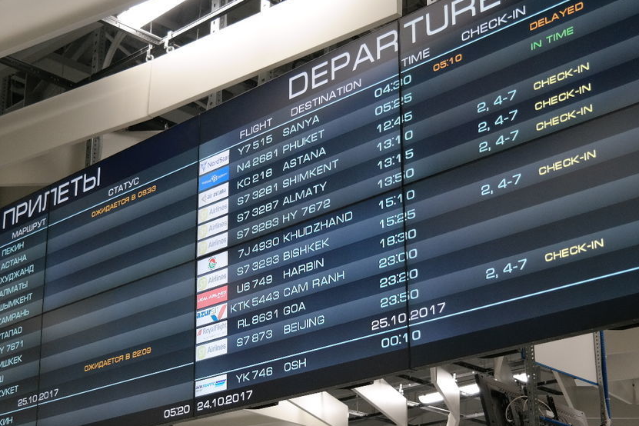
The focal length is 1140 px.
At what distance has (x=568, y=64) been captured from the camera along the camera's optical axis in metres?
4.92

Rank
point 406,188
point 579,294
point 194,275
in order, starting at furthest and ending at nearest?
point 194,275, point 406,188, point 579,294

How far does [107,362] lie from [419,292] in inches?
93.3

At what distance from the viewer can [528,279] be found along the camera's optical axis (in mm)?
4699

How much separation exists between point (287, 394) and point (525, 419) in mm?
4555

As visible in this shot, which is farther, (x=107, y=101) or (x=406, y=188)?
(x=107, y=101)

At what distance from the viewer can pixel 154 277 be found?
6590 mm

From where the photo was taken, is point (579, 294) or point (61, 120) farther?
point (61, 120)

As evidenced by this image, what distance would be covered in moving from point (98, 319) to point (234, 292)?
121 centimetres

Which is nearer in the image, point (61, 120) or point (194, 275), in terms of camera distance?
point (194, 275)

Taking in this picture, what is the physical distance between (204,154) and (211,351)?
120 centimetres

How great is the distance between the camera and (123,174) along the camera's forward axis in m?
7.05

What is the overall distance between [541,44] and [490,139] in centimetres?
47

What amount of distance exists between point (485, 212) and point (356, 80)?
1.22m

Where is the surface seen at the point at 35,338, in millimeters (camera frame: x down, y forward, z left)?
(802, 7235, 1809)

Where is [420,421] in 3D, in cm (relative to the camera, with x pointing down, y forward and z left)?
(405, 2196, -195)

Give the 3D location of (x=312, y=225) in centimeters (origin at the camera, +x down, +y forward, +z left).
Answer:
(6, 573, 3)

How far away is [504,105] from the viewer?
5099mm

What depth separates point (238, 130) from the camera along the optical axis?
641cm

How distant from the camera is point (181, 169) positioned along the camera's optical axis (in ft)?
22.0

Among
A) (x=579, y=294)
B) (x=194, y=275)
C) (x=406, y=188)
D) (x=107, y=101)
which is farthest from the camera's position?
(x=107, y=101)

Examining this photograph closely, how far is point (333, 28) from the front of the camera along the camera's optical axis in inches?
248

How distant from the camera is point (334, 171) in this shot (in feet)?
18.8
